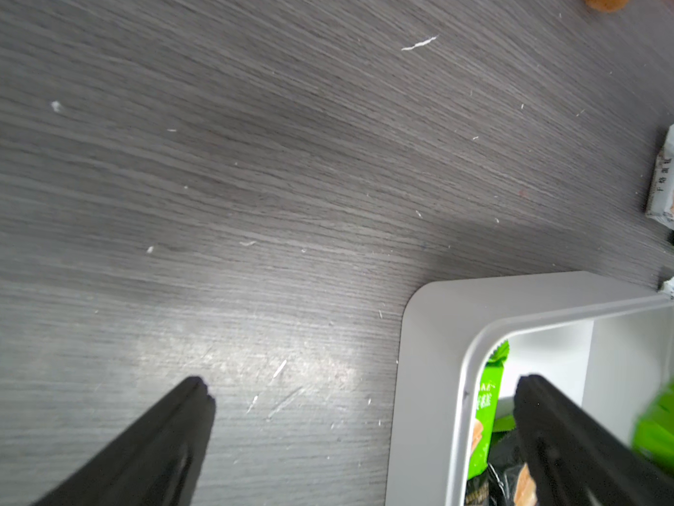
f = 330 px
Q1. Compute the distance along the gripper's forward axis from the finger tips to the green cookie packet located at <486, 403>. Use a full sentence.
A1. The axial distance from the jaws to the green cookie packet located at <486, 403> is 55 mm.

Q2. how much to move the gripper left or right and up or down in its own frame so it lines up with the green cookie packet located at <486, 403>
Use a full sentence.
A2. Aligning the claw with the green cookie packet located at <486, 403> in the end effector's frame takes 74 mm right and 82 mm down.

